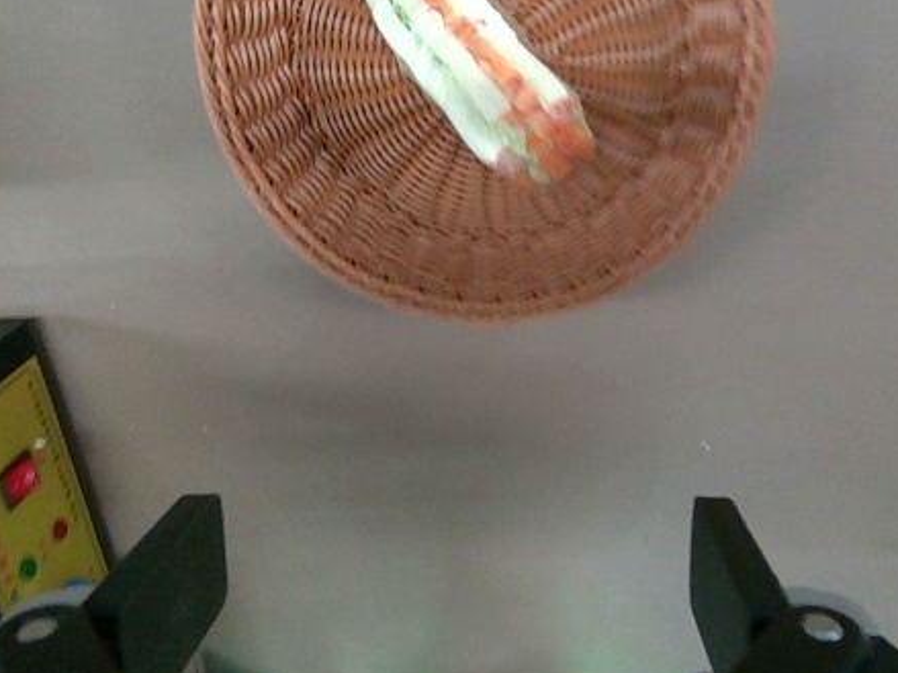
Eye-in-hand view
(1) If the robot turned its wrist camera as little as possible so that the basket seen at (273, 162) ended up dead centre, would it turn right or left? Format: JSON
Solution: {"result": "left"}
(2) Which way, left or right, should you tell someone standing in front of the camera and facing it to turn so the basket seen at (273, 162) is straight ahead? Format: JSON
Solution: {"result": "right"}
